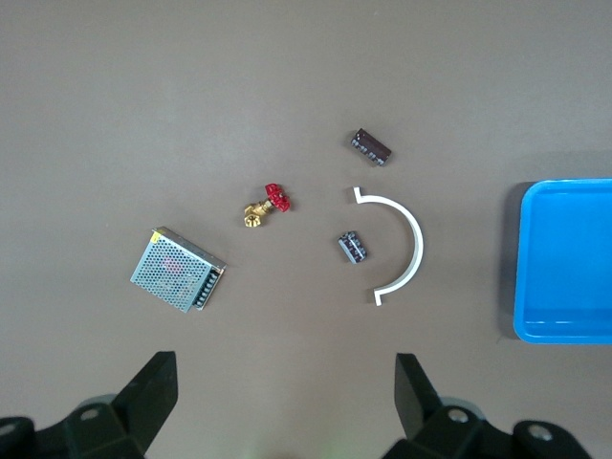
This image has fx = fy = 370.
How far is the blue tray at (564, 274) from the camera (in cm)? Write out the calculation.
Physical size ≈ 26.2 cm
Edge pixels: (563, 180), (563, 342)
Size in pixels = 342 − 180 = 162 px
Depth = focal length × physical size ÷ size in pixels = 370 × 26.2 ÷ 162 = 59.8 cm
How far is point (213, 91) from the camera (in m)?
0.591
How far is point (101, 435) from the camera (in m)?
0.097
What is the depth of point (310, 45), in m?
0.571
